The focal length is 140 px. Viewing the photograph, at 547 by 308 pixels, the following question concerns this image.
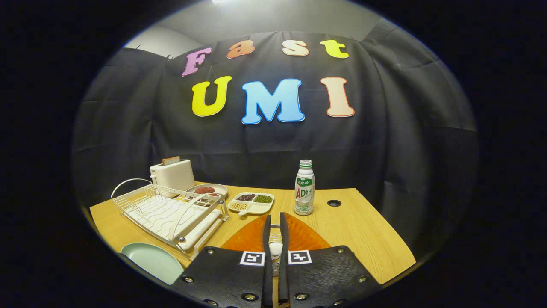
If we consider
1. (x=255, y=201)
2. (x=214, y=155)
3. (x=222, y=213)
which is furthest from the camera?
(x=214, y=155)

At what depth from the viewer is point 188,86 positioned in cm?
73.3

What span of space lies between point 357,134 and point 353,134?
0.091 feet

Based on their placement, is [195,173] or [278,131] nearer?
[278,131]

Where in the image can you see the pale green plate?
(151, 261)

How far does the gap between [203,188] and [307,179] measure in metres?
0.49

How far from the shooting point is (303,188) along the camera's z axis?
1.302 ft

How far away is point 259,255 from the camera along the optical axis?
0.07 metres

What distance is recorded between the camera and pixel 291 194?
601mm

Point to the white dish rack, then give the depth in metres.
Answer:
(171,211), 0.347 metres

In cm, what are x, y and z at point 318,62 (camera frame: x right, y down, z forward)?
(25.7, -70.0, 64.1)

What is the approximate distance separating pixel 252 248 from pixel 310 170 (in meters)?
0.34

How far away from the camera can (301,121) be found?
2.323ft

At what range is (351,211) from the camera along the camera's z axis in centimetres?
40.6

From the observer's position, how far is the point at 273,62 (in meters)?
0.67

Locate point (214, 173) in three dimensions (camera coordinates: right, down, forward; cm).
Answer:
(-38.7, 10.0, 79.4)

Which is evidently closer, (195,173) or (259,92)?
(259,92)

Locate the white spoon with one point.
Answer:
(275,248)

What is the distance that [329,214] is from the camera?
1.345ft

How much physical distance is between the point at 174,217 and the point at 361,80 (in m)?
1.19
